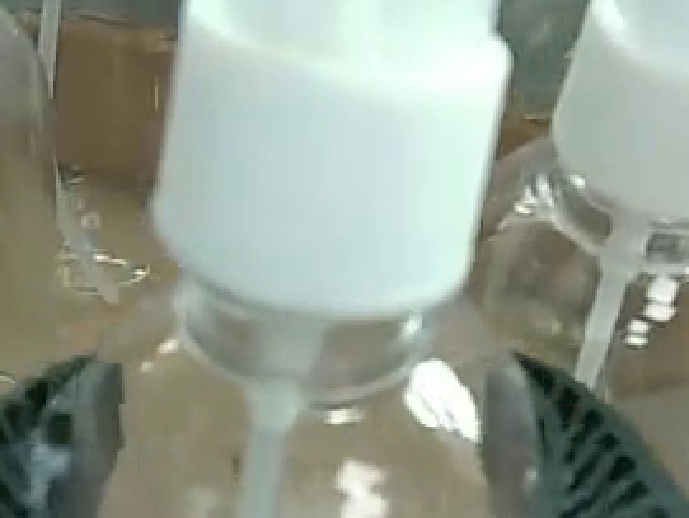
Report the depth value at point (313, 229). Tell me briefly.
The distance between the lens and point (313, 229) is 7.8 cm.

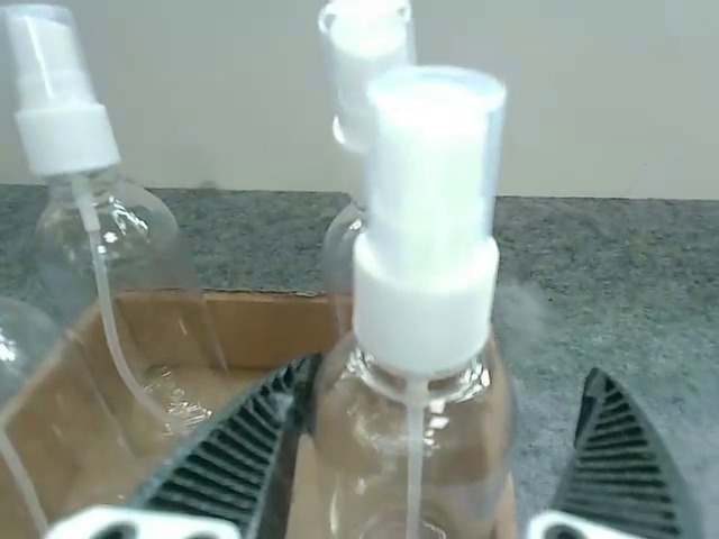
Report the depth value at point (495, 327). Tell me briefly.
The distance between the lens and point (495, 327) is 23.3 cm.

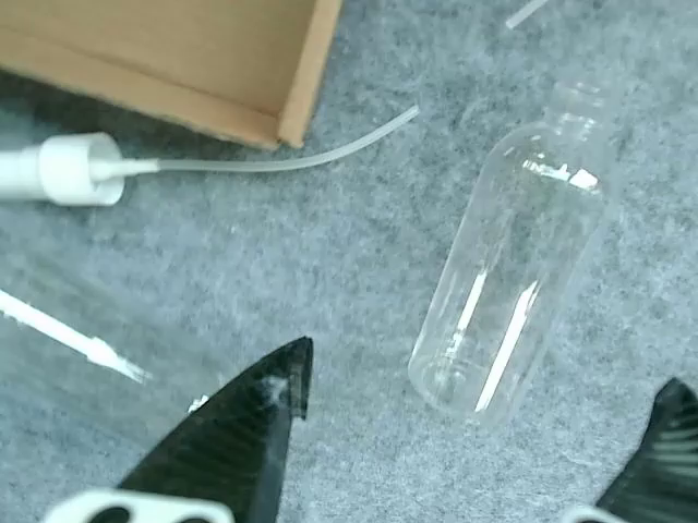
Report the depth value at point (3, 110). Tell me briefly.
The distance between the lens and point (3, 110) is 16.6 cm.

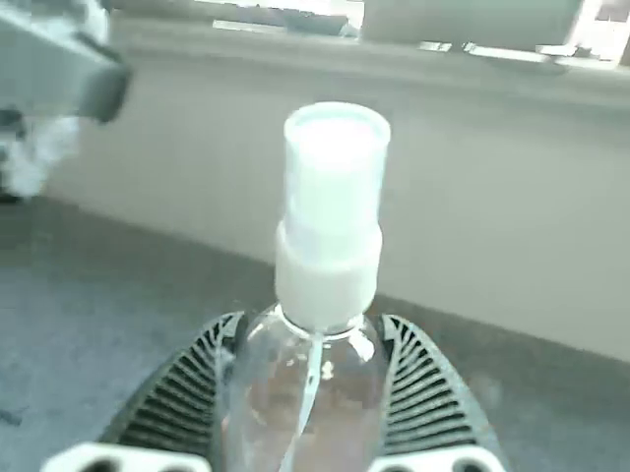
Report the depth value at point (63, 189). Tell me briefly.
The distance between the lens and point (63, 189) is 69.6 cm.

